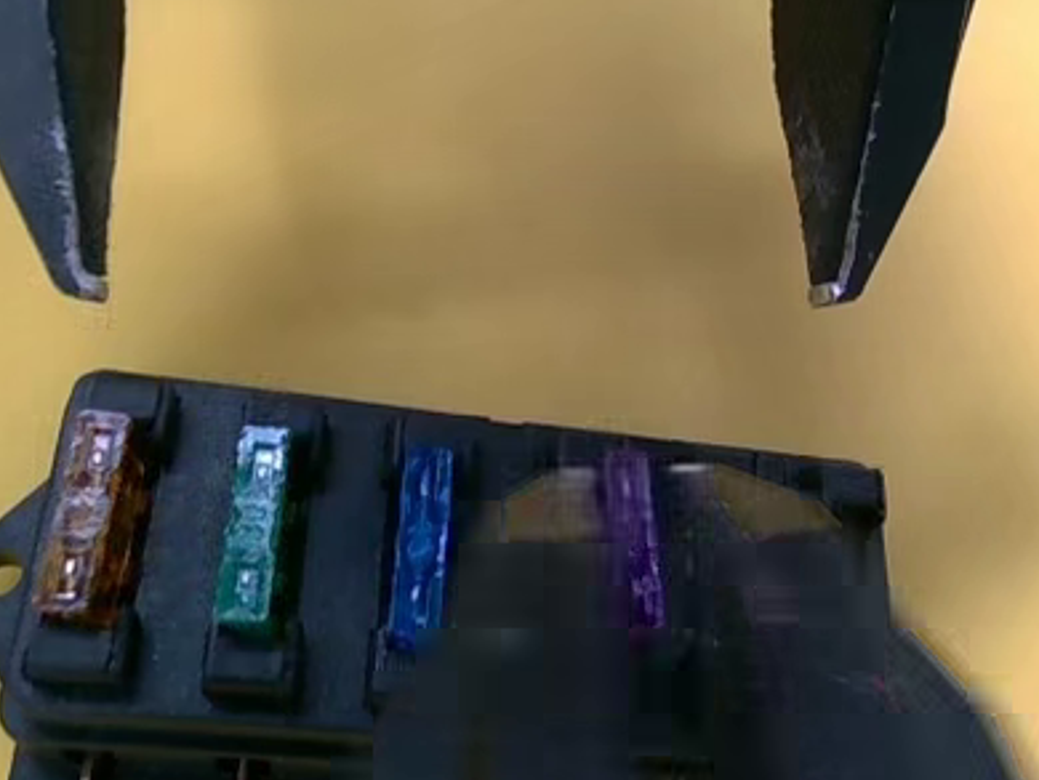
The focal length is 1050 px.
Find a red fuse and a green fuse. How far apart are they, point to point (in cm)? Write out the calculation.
Red fuse: at (83, 586), depth ≈ 9.9 cm
Green fuse: at (243, 608), depth ≈ 10.1 cm
Offset in the image plane ≈ 1.5 cm
Depth offset = 10.1 - 9.9 = 0.2 cm
Total distance = √(offset in the image plane² + depth offset²) = √(1.5² + 0.2²) = 1.5 cm
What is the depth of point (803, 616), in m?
0.07
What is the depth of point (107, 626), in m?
0.10
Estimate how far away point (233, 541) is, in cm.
10.4
